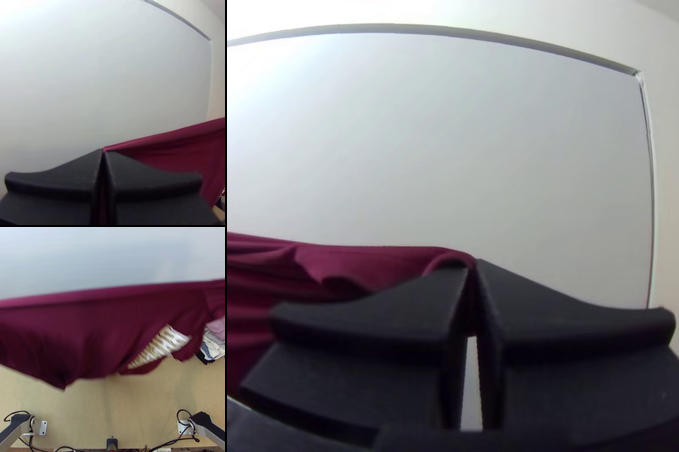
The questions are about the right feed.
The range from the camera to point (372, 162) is 645 mm.
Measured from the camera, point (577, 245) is 685 mm away.
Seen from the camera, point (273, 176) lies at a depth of 617 mm.
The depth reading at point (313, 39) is 644 mm.
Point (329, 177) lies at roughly 632 mm from the camera.
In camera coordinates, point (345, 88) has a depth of 648 mm.
